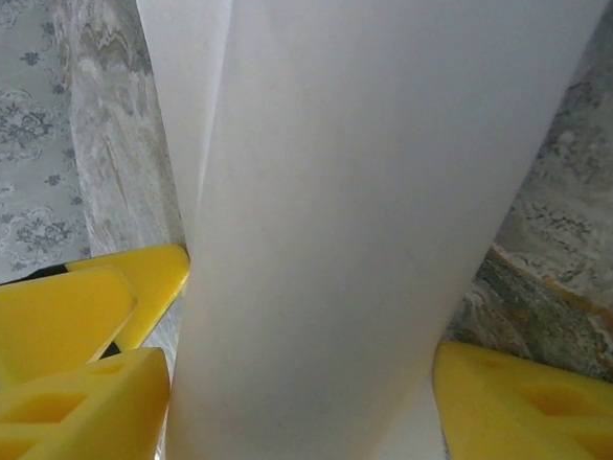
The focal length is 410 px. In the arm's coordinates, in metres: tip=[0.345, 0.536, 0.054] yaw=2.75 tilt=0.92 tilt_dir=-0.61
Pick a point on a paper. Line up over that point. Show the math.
Paper: pixel (359, 107)
Going straight down, the gripper lands at: (301, 364)
Gap right in the image: about 0.006 m
Gap up in the image: about 0.057 m
Image right, in the arm's axes = (cos(yaw), sin(yaw)) = (cos(2.75), sin(2.75)) = (-0.924, 0.382)
Image up, in the arm's axes = (-sin(yaw), cos(yaw)) = (-0.382, -0.924)
Move = gap right * image right + gap up * image up = 0.006 * (-0.924, 0.382) + 0.057 * (-0.382, -0.924) = (-0.027, -0.050) m
New position = tip + move = (0.345, 0.536) + (-0.027, -0.050) = (0.318, 0.486) m
Distance to move = sqrt((-0.027)^2 + (-0.050)^2) = 0.057 m
Lined up already (within 0.02 m)? 0.057 >= 0.02, so no
